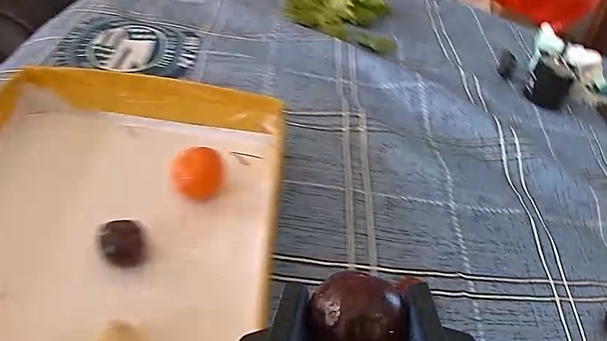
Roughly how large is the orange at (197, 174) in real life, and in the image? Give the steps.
True span ≈ 3.5 cm
Endpoints: (197, 146), (197, 200)
Span in the image = 200 - 146 = 54 px
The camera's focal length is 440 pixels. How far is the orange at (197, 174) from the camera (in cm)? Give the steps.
Distance from the camera = focal length · true span / span in the image = 440 · 3.5 / 54 = 28.5 cm
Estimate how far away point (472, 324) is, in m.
0.263
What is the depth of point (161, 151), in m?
0.304
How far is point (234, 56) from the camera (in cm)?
41.3
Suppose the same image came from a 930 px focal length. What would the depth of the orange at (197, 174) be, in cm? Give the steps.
Distance from the camera = focal length · true span / span in the image = 930 · 3.5 / 54 = 60.3 cm
